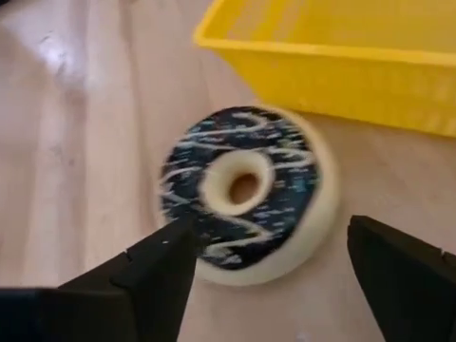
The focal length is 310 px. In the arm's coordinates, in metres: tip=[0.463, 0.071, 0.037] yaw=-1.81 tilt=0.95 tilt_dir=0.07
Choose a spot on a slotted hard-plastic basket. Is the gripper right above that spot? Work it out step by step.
Slotted hard-plastic basket: at (427, 66)
Where the gripper would land: (275, 229)
Error right in the picture: about 0.057 m
Error up in the picture: about 0.033 m
Picture right, in the arm's axes = (cos(yaw), sin(yaw)) = (cos(-1.81), sin(-1.81)) = (-0.237, -0.972)
Picture up, in the arm's axes = (-sin(yaw), cos(yaw)) = (0.972, -0.237)
Move = error right * picture right + error up * picture up = 0.057 * (-0.237, -0.972) + 0.033 * (0.972, -0.237) = (0.019, -0.063) m
Target = tip + move = (0.463, 0.071) + (0.019, -0.063) = (0.482, 0.008) m
Distance to move = sqrt(0.019^2 + (-0.063)^2) = 0.066 m
Lined up (within 0.02 m)? 0.066 >= 0.02, so no
